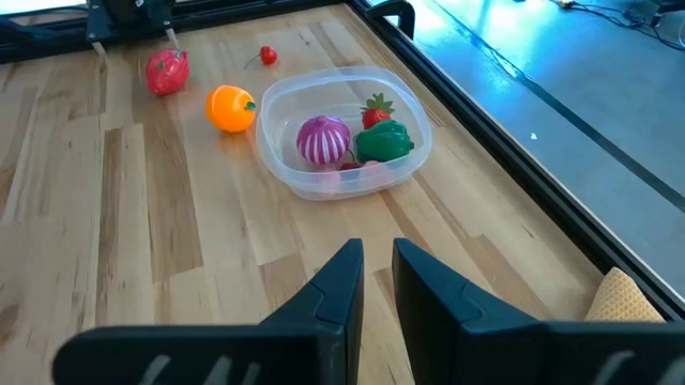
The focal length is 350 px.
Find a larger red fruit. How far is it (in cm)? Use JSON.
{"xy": [167, 70], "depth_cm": 44.0}
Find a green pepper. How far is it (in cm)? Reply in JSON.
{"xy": [383, 142], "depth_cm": 34.7}
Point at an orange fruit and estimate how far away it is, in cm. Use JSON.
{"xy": [231, 106], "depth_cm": 38.7}
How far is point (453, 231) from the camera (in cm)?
32.8
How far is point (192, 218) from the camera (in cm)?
33.8
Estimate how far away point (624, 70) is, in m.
2.123
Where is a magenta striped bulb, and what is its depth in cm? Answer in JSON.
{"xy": [324, 132], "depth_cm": 35.1}
